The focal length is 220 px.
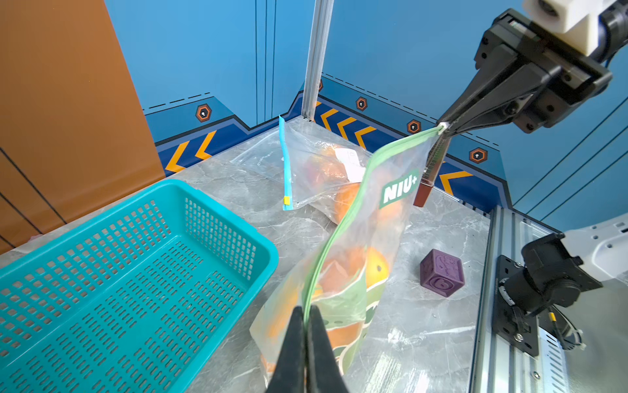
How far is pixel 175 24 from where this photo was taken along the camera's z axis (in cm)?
43.7

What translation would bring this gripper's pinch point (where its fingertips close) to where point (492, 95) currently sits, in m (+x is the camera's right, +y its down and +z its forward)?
(0.173, -0.135, 0.110)

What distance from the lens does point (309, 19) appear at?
72.3cm

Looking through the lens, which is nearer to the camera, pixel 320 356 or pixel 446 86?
pixel 320 356

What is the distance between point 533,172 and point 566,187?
7.3 cm

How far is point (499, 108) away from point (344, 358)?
10.54 inches

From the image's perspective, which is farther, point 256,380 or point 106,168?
point 106,168

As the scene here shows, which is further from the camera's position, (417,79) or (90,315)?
(417,79)

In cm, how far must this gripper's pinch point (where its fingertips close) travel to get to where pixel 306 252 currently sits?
37.3

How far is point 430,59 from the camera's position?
2.030 ft

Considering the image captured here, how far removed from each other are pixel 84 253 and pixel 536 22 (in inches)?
22.36

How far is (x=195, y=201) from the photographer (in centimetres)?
38.6

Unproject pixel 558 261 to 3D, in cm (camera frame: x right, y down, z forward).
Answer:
(41.4, 10.7, 36.2)

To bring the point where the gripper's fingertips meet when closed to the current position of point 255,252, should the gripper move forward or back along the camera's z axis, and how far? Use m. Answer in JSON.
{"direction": "forward", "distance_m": 0.257}

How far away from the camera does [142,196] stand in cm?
36.6

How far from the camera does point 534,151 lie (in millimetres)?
570

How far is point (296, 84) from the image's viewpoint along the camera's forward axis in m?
0.830

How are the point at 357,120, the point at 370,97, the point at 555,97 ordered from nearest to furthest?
the point at 555,97 < the point at 370,97 < the point at 357,120

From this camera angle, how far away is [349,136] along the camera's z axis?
892 mm

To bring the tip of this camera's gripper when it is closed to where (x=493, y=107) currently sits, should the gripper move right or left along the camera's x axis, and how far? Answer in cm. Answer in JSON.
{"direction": "right", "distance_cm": 17.6}

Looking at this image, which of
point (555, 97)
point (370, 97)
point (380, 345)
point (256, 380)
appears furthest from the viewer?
point (370, 97)

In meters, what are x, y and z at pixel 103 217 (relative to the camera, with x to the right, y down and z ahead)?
(-0.303, 0.035, 0.326)

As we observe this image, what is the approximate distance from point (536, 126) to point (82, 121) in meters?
0.659

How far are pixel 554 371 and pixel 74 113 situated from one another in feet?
3.039

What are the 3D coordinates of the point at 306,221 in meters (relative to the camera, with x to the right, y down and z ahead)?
(-0.003, 0.063, 0.520)

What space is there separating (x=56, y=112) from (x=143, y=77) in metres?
0.147

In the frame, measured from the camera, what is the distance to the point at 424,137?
7.98 inches
